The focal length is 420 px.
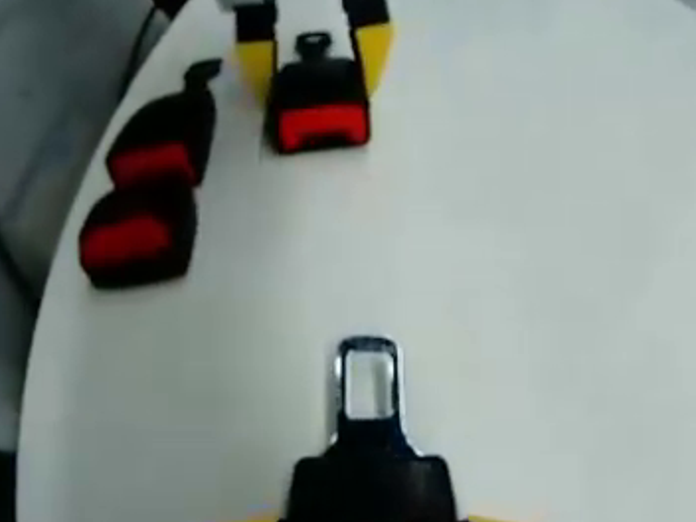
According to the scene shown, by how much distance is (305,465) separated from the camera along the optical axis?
11.7 centimetres

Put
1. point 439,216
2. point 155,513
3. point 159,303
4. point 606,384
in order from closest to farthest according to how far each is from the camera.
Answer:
point 155,513 < point 606,384 < point 159,303 < point 439,216

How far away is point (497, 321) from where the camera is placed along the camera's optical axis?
6.40 inches

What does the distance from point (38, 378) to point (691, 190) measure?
1.327ft

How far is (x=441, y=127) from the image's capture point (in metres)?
0.235

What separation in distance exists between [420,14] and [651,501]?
1.333 ft

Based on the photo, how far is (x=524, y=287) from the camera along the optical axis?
0.563ft

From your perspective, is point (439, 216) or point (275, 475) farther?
point (439, 216)

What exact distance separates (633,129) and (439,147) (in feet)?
0.556

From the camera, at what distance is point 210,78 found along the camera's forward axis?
28.0cm

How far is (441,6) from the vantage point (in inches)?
14.37

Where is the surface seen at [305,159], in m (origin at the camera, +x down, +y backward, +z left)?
(-0.055, -0.219, 0.022)

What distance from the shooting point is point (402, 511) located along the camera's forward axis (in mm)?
101

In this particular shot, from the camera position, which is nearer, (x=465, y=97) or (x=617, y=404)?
(x=617, y=404)

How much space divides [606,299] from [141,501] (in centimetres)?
21.6

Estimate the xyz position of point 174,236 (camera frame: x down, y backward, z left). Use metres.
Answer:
(-0.012, -0.163, 0.071)

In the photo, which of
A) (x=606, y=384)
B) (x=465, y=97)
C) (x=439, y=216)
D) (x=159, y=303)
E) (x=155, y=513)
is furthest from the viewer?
(x=465, y=97)

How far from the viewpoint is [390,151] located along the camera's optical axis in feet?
0.727

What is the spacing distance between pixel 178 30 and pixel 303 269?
13.39 inches

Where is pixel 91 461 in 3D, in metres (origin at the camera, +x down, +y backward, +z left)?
(0.075, -0.131, 0.105)

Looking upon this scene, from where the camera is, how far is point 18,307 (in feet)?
0.591

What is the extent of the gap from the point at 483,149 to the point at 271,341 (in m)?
0.157

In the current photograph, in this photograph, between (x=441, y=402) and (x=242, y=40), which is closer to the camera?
(x=441, y=402)
